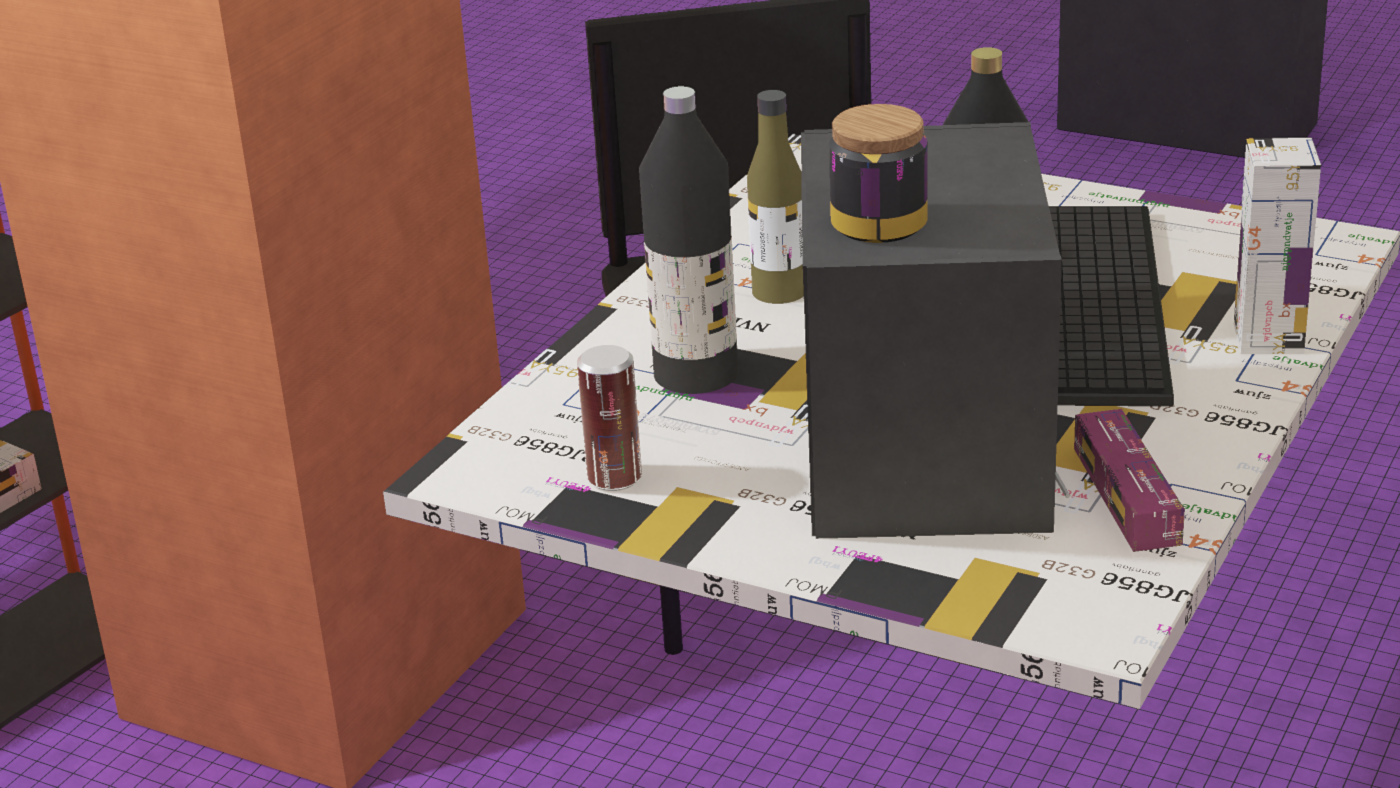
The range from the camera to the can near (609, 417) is 2.17 m.
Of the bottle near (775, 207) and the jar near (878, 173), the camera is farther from the bottle.
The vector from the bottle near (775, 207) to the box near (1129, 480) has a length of 0.55 m.
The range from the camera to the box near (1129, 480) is 2.11 m.
